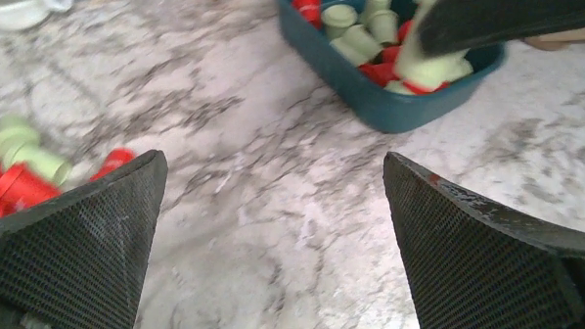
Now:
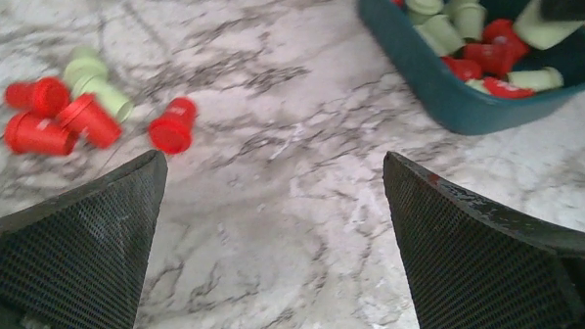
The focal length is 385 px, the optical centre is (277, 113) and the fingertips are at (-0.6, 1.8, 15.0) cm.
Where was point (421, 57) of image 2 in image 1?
[341, 69]
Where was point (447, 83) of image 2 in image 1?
[369, 90]
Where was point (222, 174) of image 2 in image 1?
[170, 217]
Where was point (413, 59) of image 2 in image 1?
[335, 72]
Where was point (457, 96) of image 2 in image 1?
[381, 99]
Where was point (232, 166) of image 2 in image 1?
[179, 207]
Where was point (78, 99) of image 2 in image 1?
[9, 170]
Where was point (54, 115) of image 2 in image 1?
out of view
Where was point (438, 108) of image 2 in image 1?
[368, 113]
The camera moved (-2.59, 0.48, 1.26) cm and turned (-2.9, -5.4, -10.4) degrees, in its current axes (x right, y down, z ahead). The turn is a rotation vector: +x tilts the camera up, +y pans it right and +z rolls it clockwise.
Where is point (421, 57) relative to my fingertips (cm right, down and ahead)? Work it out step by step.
Match in image 1: (341, 69)
Lens distortion: small
Without the rotation = (341, 69) rotated by (2.9, 5.4, 10.4) degrees = (388, 64)
Parallax in x = 388 - 421 = -33 px
Pixels from centre = 388 - 277 = 111 px
Depth = (focal length * move right - pixels from centre * move ahead) / parallax = (385 * (-2.59) - 111 * 1.26) / (-33) = (-997.15 - 139.86) / (-33) = -1137.01 / (-33) = 34.5 cm
Right of the camera = (x - centre x) * depth / focal length = (421 - 277) * 34.5 / 385 = 12.9 cm
Down from the camera = (y - centre y) * depth / focal length = (57 - 113) * 34.5 / 385 = -5.0 cm
Offset = (right, down, depth) - fingertips = (12.9, -5.0, 34.5) - (-0.6, 1.8, 15.0) = (13.5, -6.8, 19.5) cm
Between the fingers? no
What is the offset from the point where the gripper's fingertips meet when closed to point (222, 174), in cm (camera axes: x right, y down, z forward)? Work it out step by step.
Match in image 1: (170, 217)
Lens distortion: small
Without the rotation = (170, 217) rotated by (2.9, 5.4, 10.4) degrees = (194, 177)
Parallax in x = 194 - 222 = -28 px
Pixels from centre = 194 - 277 = -83 px
Depth = (focal length * move right - pixels from centre * move ahead) / parallax = (385 * (-2.59) - (-83) * 1.26) / (-28) = (-997.15 - (-104.58)) / (-28) = -892.57 / (-28) = 31.9 cm
Right of the camera = (x - centre x) * depth / focal length = (222 - 277) * 31.9 / 385 = -4.6 cm
Down from the camera = (y - centre y) * depth / focal length = (174 - 113) * 31.9 / 385 = 5.1 cm
Offset = (right, down, depth) - fingertips = (-4.6, 5.1, 31.9) - (-0.6, 1.8, 15.0) = (-4.0, 3.3, 16.9) cm
Between the fingers? no
